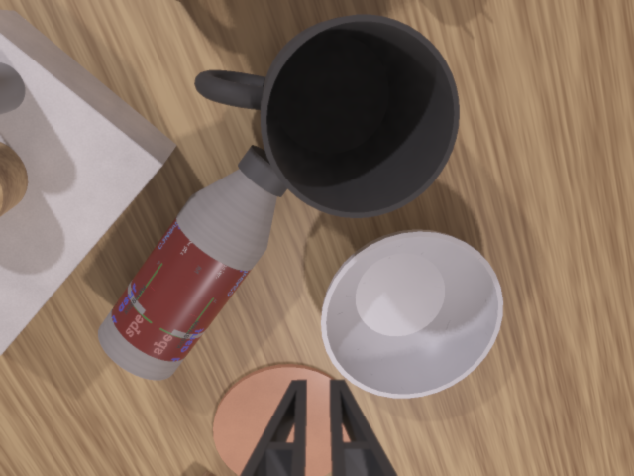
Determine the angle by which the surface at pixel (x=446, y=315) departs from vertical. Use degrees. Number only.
56
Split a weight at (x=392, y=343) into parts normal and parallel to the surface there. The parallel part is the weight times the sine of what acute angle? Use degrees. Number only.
34
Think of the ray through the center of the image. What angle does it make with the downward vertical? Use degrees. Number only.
20
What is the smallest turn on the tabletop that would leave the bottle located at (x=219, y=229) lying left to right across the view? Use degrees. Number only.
53
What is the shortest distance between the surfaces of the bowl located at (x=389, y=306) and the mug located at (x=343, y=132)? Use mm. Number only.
42
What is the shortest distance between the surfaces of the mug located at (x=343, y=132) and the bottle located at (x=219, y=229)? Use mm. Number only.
8
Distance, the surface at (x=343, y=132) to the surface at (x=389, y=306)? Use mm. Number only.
119
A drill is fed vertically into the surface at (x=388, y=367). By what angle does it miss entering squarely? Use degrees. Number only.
55
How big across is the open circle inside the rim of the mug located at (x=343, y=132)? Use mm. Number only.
76
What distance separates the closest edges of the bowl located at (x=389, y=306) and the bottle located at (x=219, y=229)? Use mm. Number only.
42
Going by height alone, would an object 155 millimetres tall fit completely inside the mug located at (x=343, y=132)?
no
